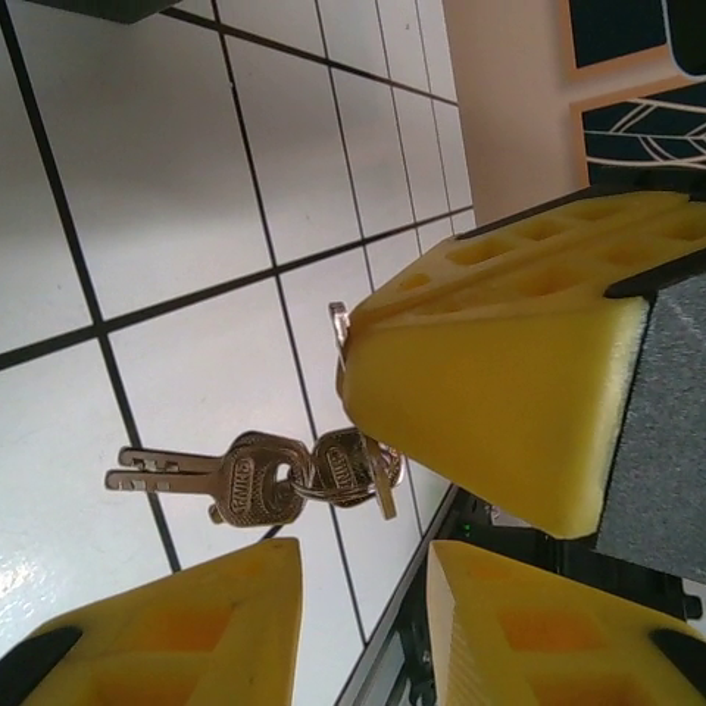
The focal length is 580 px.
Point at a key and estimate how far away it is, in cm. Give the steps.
Location: (350, 459)
Edge pixels: (313, 458), (398, 482)
Span in the image = √((398 - 313)² + (482 - 458)²) = 88 px
Real span ≈ 1.4 cm
Depth = focal length × real span / span in the image = 580 × 1.4 / 88 = 9.2 cm
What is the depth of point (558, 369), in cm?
7.2
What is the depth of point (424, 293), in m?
0.086
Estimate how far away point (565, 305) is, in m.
0.073
